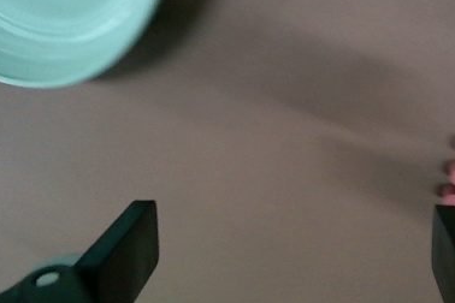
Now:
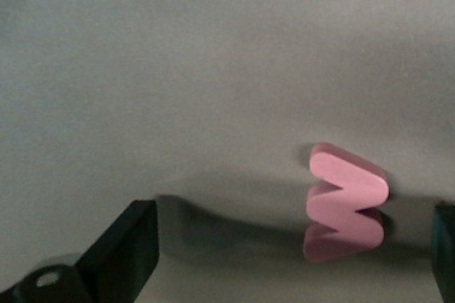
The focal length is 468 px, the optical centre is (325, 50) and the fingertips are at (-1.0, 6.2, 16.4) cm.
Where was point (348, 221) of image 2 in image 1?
out of view
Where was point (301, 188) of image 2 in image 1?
[448, 161]
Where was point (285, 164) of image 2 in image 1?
[440, 145]
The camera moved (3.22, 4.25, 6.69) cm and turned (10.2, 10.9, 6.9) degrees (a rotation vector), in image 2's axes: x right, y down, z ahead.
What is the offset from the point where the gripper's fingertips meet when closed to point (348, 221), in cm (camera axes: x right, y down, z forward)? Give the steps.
Same point in image 1: out of view, so can't triangulate
Depth ≈ 14.1 cm
Right of the camera = (x − centre x) × depth / focal length = (348 − 325) × 14.1 / 468 = 0.7 cm
Down from the camera = (y − centre y) × depth / focal length = (221 − 50) × 14.1 / 468 = 5.2 cm
Offset = (right, down, depth) − fingertips = (0.7, 5.2, 14.1) − (-1.0, 6.2, 16.4) = (1.7, -1.0, -2.3) cm
Between the fingers? maybe
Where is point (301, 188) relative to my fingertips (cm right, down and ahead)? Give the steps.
Same point in image 1: (448, 161)
Lens distortion: small
Corrected for the turn = (448, 161) rotated by (-10.2, -10.9, -6.9) degrees = (378, 237)
Shift in x = 378 − 301 = 77 px
Pixels from centre = 378 − 325 = 53 px
Depth = (focal length × move right − pixels from centre × move ahead) / shift = (468 × 3.22 − 53 × 6.69) / 77 = (1506.96 − 354.57) / 77 = 1152.39 / 77 = 15.0 cm
Right of the camera = (x − centre x) × depth / focal length = (301 − 325) × 15.0 / 468 = -0.8 cm
Down from the camera = (y − centre y) × depth / focal length = (188 − 50) × 15.0 / 468 = 4.4 cm
Offset = (right, down, depth) − fingertips = (-0.8, 4.4, 15.0) − (-1.0, 6.2, 16.4) = (0.2, -1.8, -1.4) cm
Between the fingers? no
